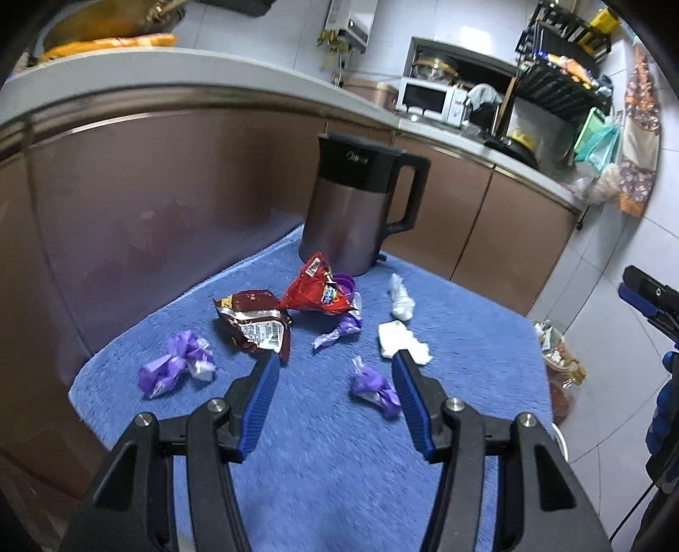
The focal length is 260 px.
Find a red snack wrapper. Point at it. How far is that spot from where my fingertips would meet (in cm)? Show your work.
Where the fingertips would meet: at (335, 353), depth ≈ 13.1 cm
Red snack wrapper: at (314, 290), depth ≈ 33.6 cm
Forward = object depth - fingertip depth = 33.6 - 13.1 = 20.5 cm
Right of the fingertips ≈ -2.7 cm
Down from the fingertips ≈ -2.9 cm
Straight-line distance = sqrt(forward^2 + right^2 + down^2) = sqrt(20.5^2 + (-2.7)^2 + (-2.9)^2) = 20.9 cm
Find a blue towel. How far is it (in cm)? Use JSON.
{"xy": [333, 476], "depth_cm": 19.7}
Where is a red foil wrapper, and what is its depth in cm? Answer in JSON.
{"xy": [258, 325], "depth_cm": 30.9}
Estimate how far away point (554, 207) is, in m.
0.78
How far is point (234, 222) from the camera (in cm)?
40.7
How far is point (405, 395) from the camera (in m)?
0.09
